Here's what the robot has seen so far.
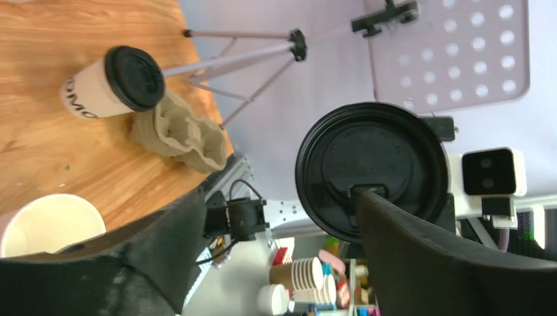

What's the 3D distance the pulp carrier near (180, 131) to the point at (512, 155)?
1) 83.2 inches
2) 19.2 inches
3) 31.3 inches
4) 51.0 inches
2) 19.2 inches
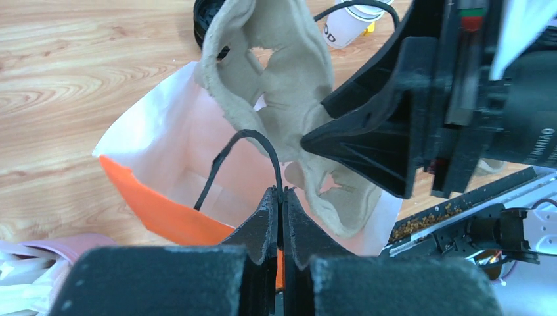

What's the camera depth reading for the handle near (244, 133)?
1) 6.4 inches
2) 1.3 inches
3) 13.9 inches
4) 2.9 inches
1) 6.4 inches
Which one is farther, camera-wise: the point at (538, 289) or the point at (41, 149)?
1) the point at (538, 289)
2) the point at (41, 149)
1) the point at (538, 289)
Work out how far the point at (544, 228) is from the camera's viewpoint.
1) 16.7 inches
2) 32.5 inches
1) 16.7 inches
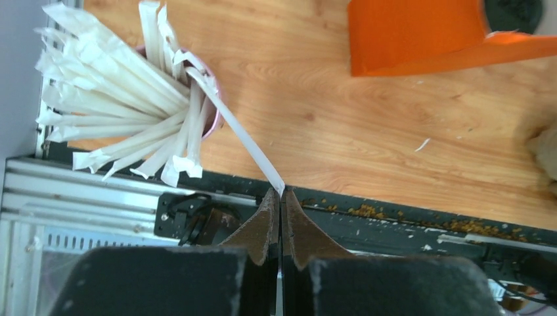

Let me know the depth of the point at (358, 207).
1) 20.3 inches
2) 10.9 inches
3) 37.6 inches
1) 20.3 inches
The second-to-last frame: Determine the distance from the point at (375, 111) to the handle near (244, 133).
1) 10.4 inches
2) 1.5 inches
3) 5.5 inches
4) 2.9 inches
4) 2.9 inches
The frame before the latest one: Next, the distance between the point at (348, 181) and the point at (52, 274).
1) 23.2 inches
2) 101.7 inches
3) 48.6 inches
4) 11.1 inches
4) 11.1 inches
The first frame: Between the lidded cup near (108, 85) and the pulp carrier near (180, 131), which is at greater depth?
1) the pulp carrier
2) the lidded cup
1) the pulp carrier
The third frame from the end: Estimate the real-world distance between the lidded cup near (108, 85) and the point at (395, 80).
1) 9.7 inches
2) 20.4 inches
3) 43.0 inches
2) 20.4 inches
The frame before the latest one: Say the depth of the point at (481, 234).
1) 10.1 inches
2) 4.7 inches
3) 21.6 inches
3) 21.6 inches
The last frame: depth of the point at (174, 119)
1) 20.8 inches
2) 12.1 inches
2) 12.1 inches
